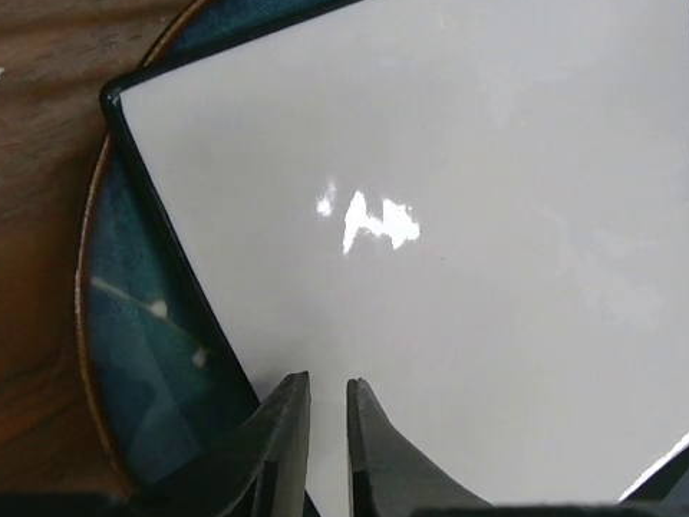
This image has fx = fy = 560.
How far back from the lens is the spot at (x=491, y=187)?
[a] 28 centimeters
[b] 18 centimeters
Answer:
[b] 18 centimeters
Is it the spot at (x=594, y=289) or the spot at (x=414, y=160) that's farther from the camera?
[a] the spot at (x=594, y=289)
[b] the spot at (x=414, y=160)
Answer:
[a] the spot at (x=594, y=289)
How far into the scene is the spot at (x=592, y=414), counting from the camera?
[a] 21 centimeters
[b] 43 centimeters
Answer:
[a] 21 centimeters
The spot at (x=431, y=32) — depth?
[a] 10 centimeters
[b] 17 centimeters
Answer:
[b] 17 centimeters
